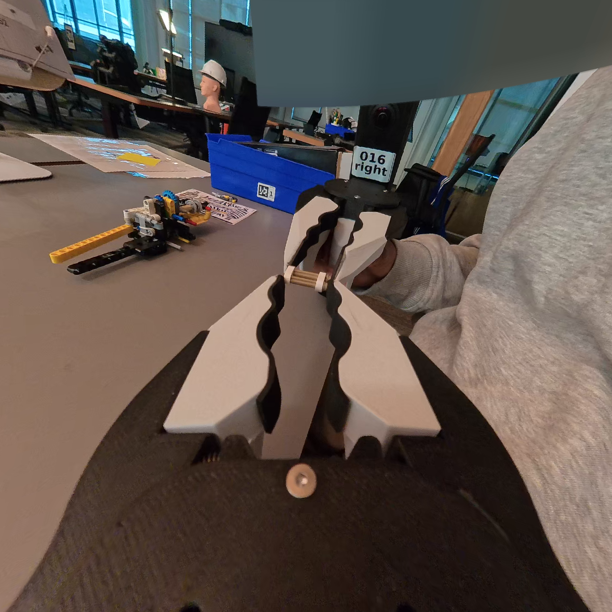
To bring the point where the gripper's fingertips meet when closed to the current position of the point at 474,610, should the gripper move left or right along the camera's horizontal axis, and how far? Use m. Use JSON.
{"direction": "right", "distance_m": 0.024}

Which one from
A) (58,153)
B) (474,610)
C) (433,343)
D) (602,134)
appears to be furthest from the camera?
(58,153)

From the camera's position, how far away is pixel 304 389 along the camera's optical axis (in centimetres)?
21.5

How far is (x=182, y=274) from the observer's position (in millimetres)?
301

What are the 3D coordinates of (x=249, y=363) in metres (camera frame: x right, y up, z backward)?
(-0.018, -0.018, -0.082)

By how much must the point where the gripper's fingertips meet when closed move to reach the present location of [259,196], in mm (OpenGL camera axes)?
(-104, 230, -423)

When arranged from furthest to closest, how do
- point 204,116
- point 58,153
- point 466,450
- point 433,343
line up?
point 204,116
point 58,153
point 433,343
point 466,450

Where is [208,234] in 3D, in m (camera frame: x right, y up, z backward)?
(-0.151, 0.111, -0.399)

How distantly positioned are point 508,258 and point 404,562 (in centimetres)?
23.0

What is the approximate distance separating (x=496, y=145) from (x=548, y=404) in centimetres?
587.0

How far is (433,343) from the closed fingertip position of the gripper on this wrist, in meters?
0.16

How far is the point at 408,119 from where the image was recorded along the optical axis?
206mm

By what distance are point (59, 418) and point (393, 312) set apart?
34.2 cm

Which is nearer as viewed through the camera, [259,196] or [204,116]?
[259,196]

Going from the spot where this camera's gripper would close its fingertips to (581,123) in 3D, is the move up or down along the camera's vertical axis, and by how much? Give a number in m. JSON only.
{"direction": "up", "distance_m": 0.106}

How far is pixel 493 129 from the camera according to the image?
14.257 feet

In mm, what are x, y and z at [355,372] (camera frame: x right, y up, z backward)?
(15, -20, -79)

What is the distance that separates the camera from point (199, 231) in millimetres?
398

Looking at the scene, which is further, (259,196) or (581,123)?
(259,196)

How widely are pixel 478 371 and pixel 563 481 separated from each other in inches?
2.86

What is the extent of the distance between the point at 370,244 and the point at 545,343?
12.6 centimetres

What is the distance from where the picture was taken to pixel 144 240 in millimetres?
310

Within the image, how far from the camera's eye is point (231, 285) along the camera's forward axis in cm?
30.8

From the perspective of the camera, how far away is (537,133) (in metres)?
0.20

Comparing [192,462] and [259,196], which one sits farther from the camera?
[259,196]

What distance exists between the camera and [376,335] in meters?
0.09

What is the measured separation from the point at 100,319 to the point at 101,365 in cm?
5.3
